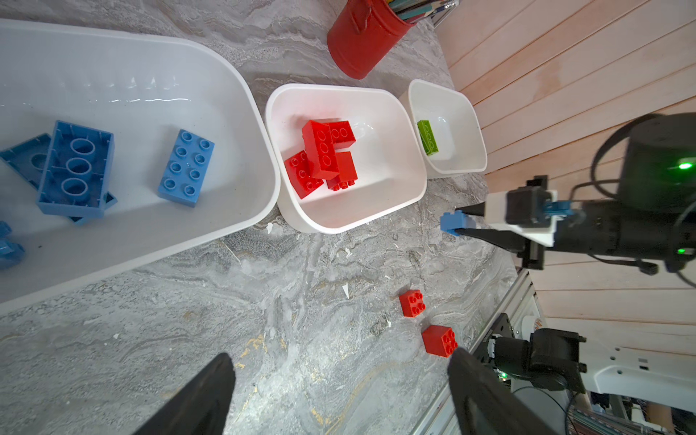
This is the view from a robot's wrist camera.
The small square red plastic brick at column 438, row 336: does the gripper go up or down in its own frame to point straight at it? Down.
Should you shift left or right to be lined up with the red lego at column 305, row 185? Left.
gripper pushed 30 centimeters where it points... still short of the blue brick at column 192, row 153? No.
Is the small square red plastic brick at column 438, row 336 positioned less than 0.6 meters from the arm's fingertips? Yes.
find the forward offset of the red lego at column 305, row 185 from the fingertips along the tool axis Approximately 0.227 meters.
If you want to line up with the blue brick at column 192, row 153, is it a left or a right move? Left.
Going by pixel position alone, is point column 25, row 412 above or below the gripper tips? Below.
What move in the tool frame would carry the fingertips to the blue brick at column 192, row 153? Left: 0.145 meters / up: 0.038 meters / forward: 0.178 meters.
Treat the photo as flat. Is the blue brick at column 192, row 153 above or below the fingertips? Above.
